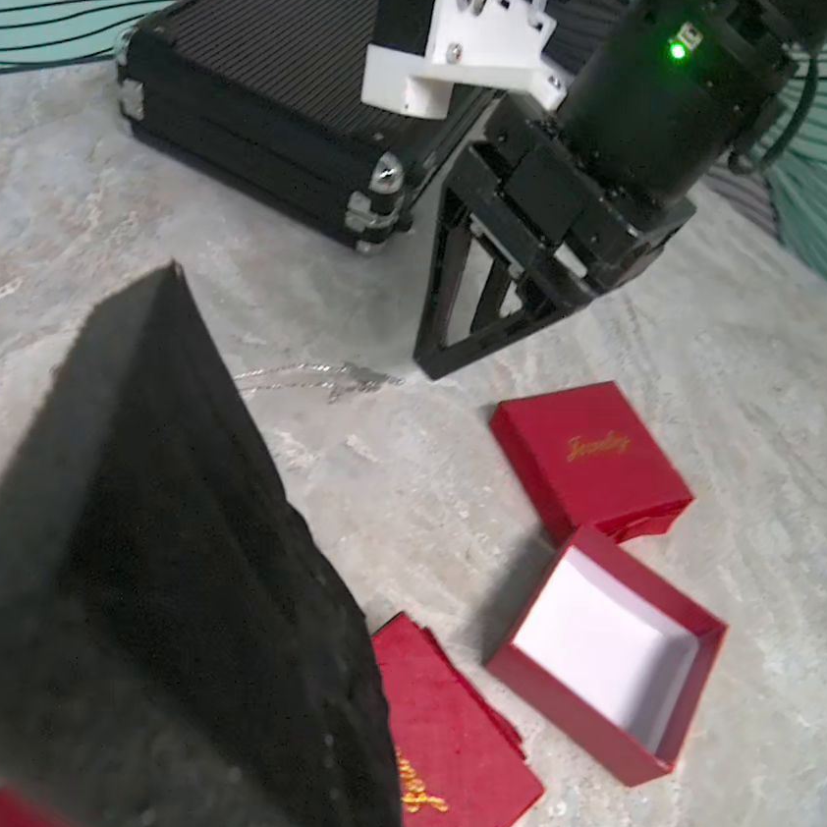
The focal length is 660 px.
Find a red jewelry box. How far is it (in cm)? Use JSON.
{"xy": [594, 468], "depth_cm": 36.7}
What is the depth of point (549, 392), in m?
0.42
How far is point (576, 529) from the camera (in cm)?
33.9
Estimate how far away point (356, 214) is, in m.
0.43
